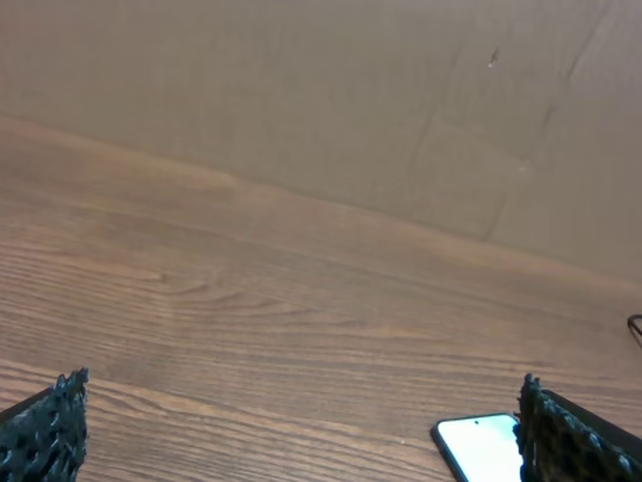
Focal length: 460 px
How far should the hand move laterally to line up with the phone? 0.12 meters right.
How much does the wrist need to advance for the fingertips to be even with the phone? 0.16 meters.
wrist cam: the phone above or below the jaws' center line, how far 0.19 meters down.
